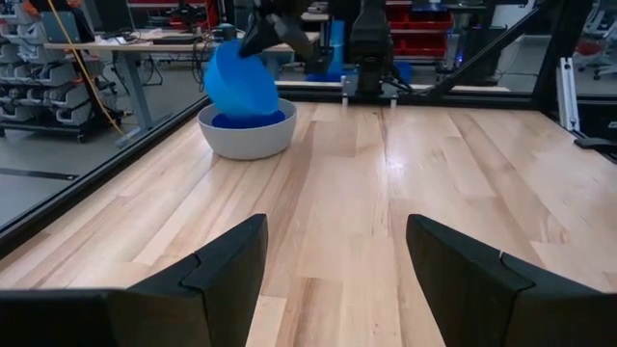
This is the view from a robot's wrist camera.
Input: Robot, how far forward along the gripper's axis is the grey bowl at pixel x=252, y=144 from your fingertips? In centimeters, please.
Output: 36.2 centimeters
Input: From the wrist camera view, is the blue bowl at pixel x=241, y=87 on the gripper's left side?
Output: Yes
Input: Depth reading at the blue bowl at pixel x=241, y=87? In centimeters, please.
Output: 47.0 centimeters
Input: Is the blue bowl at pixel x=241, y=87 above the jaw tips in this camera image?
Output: Yes
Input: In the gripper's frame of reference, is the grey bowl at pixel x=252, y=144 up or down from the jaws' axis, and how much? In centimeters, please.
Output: Down by 5.9 centimeters
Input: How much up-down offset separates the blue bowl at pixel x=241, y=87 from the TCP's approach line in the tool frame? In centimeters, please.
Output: Up by 2.1 centimeters
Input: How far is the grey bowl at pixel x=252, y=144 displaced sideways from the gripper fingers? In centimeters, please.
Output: Left by 10.0 centimeters
